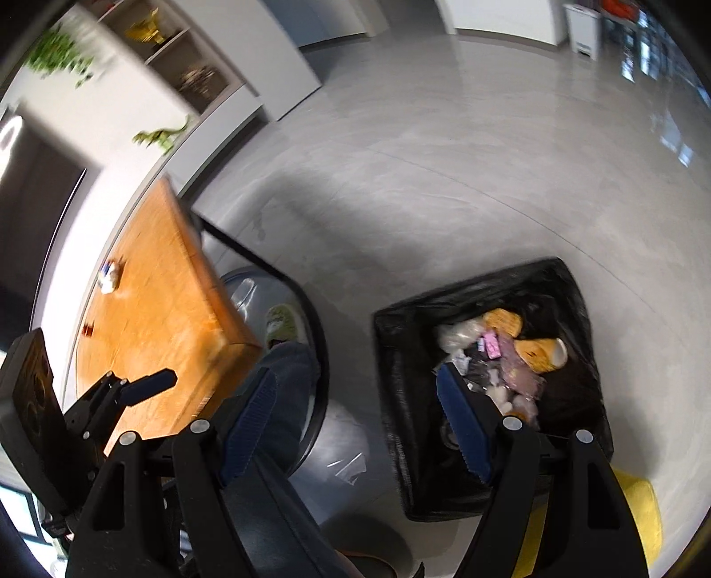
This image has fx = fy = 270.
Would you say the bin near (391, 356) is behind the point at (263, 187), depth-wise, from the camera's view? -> Nope
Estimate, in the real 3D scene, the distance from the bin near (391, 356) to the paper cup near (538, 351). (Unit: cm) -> 24.8
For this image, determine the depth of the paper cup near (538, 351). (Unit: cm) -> 37.1
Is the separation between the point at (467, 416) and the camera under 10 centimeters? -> Yep
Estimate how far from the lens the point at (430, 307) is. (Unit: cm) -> 38.9
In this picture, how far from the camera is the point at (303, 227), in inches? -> 33.7
